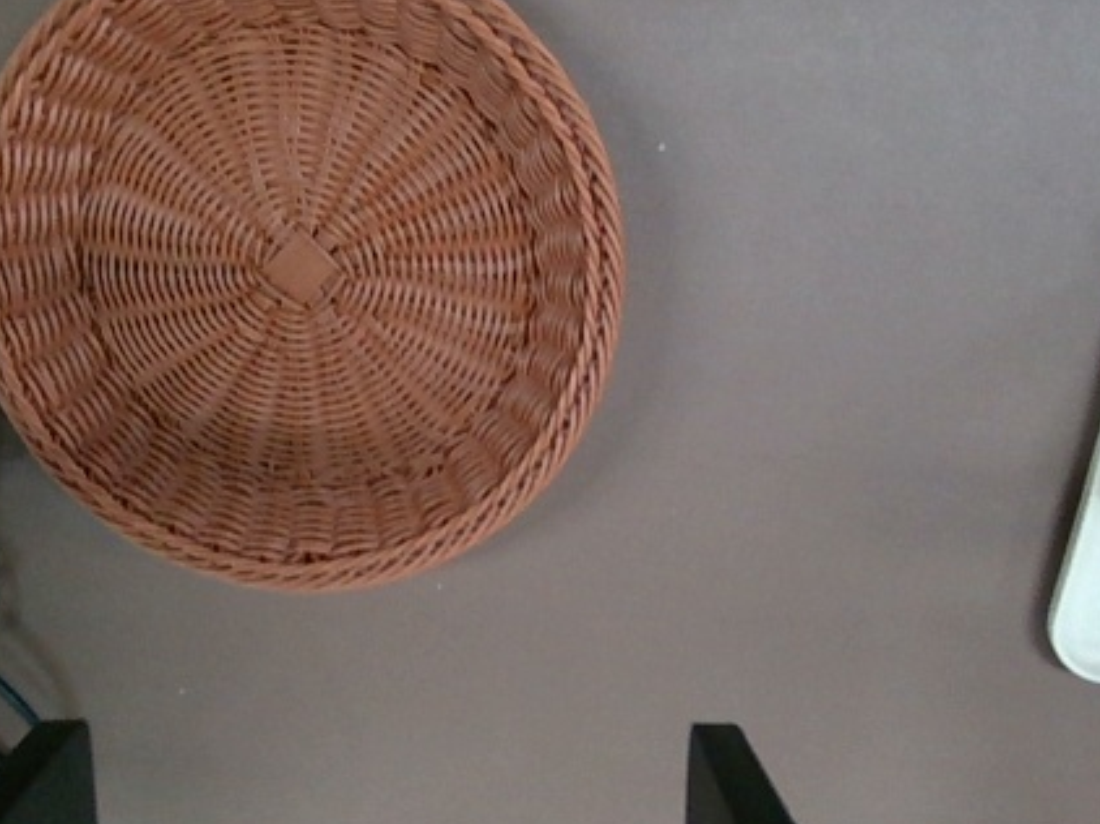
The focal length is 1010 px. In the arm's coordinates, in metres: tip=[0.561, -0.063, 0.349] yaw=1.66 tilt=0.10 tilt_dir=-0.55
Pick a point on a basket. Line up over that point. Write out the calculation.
Basket: at (298, 246)
Where the gripper would land: (484, 355)
Offset right in the picture ≈ -0.087 m
Offset up in the picture ≈ 0.053 m
Picture right, in the arm's axes = (cos(yaw), sin(yaw)) = (cos(1.66), sin(1.66)) = (-0.089, 0.996)
Picture up, in the arm's axes = (-sin(yaw), cos(yaw)) = (-0.996, -0.089)
Move = offset right × picture right + offset up × picture up = -0.087 × (-0.089, 0.996) + 0.053 × (-0.996, -0.089) = (-0.045, -0.091) m
Goal = tip + move = (0.561, -0.063) + (-0.045, -0.091) = (0.516, -0.154) m
Length of the move = √((-0.045)² + (-0.091)²) = 0.102 m
Lined up before the move (within 0.02 m)? 0.102 ≥ 0.02, so no
